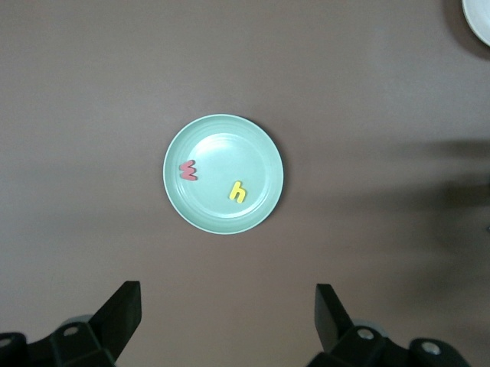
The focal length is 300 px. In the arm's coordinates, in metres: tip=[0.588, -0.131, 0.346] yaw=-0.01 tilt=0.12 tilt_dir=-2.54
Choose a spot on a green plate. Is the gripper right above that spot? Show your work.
Green plate: pixel (260, 146)
Going straight down, the gripper lands at: (261, 191)
Gap right in the picture ~ 0.000 m
Gap up in the picture ~ 0.076 m
Picture right, in the arm's axes = (cos(yaw), sin(yaw)) = (cos(-0.01), sin(-0.01)) = (1.000, -0.010)
Picture up, in the arm's axes = (-sin(yaw), cos(yaw)) = (0.010, 1.000)
Move = gap right * picture right + gap up * picture up = 0.000 * (1.000, -0.010) + 0.076 * (0.010, 1.000) = (0.001, 0.076) m
New position = tip + move = (0.588, -0.131) + (0.001, 0.076) = (0.589, -0.055) m
Distance to move = sqrt(0.001**2 + 0.076**2) = 0.076 m
Lined up (within 0.02 m)? 0.076 >= 0.02, so no
